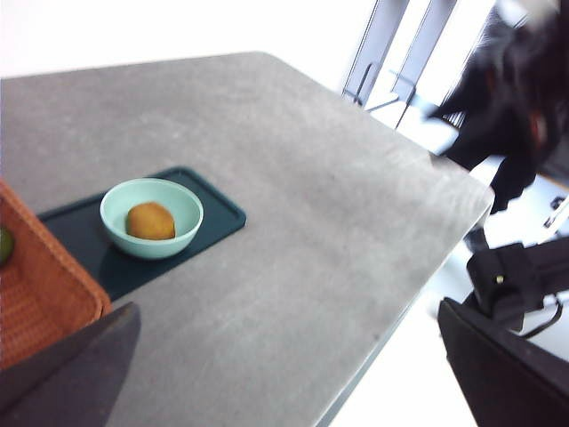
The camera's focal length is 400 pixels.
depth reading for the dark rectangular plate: 62.0 centimeters.
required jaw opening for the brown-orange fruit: 5.6 centimeters.
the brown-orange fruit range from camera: 50.4 centimeters.
